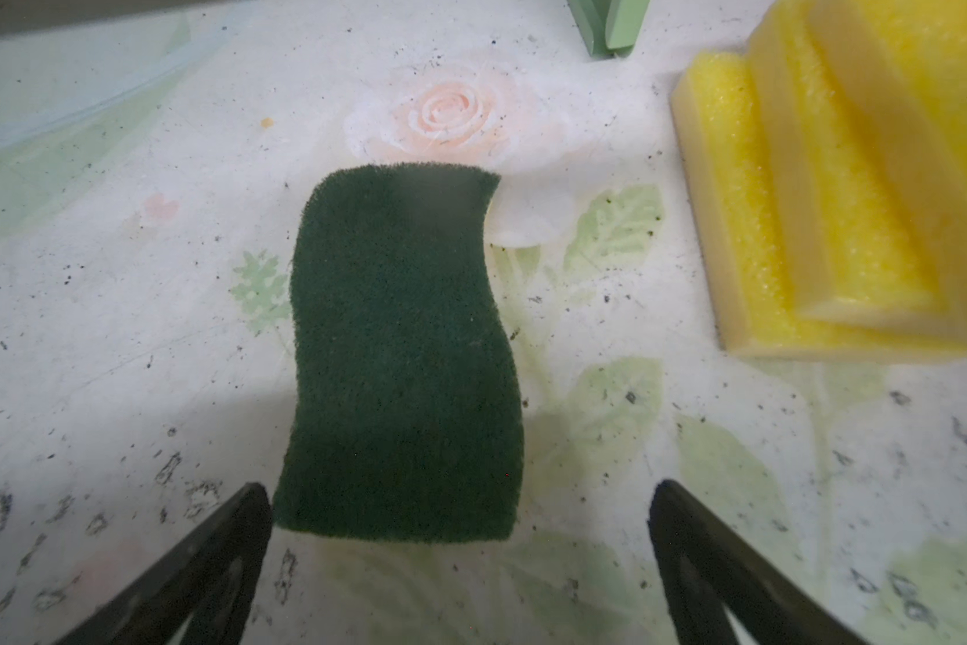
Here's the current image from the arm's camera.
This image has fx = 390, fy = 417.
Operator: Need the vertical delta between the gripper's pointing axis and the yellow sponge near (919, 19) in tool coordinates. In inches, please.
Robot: up: 3.9 inches
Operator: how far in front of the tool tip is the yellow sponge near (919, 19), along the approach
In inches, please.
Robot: 2.2 inches
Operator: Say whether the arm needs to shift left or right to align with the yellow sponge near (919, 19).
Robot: right
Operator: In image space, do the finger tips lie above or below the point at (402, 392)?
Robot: below
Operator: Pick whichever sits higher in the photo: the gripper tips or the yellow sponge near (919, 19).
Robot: the yellow sponge near (919, 19)
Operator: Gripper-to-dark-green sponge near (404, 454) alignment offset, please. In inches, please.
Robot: left: 0.6 inches, up: 0.1 inches
